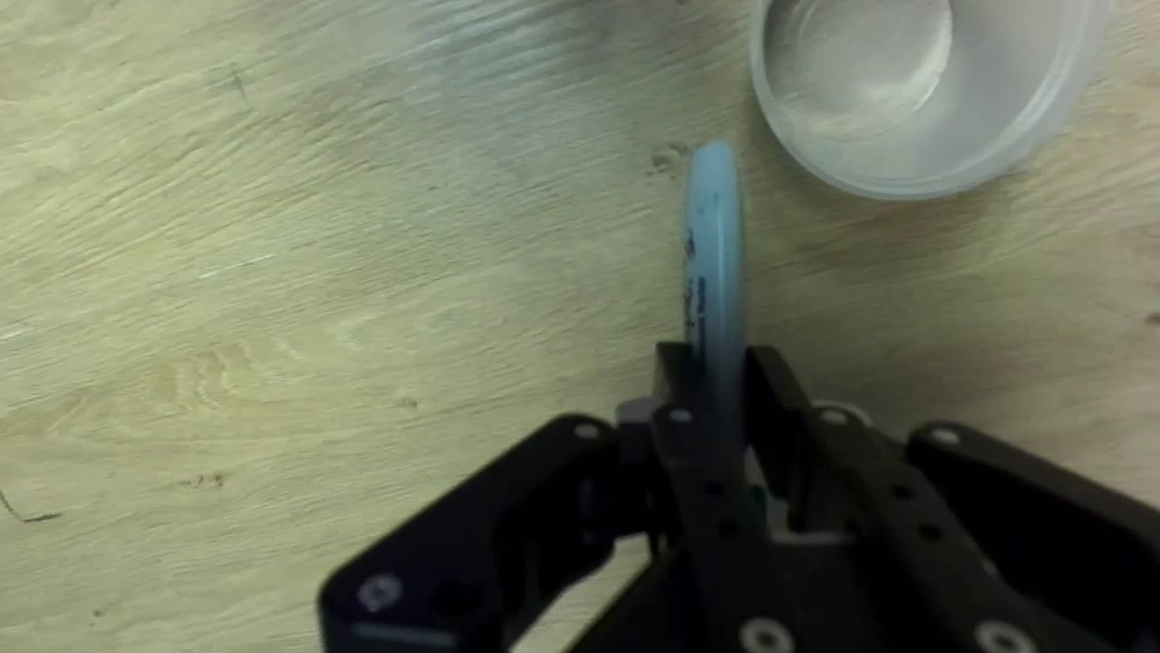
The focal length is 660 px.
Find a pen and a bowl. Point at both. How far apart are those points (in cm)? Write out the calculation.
Pen: pixel (715, 245), depth ≈ 16.1 cm
Bowl: pixel (996, 82), depth ≈ 26.4 cm
Difference in the image plane ≈ 15.3 cm
Depth difference = 26.4 - 16.1 = 10.3 cm
Straight-line distance = sqrt(difference in the image plane^2 + depth difference^2) = sqrt(15.3^2 + 10.3^2) = 18.4 cm
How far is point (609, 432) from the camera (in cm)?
12.1
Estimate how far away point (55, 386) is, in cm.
37.1
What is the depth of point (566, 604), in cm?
39.9
